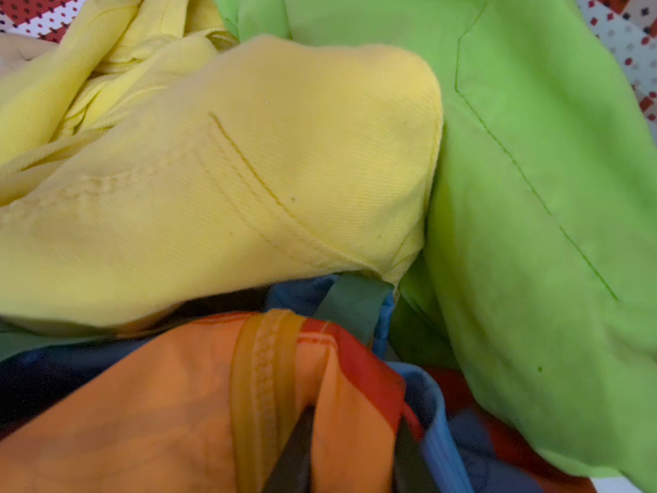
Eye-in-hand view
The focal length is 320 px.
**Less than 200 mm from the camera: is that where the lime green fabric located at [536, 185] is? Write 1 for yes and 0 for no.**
1

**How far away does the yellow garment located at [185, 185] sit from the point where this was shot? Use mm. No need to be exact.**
About 99 mm.

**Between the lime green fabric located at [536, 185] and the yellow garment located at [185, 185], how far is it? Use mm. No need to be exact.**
I'd say 124 mm.

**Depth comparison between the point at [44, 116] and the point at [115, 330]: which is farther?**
Probably the point at [44, 116].

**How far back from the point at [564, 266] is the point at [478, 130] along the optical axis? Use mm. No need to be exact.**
Close to 32 mm.

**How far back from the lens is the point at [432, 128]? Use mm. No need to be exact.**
98 mm from the camera.

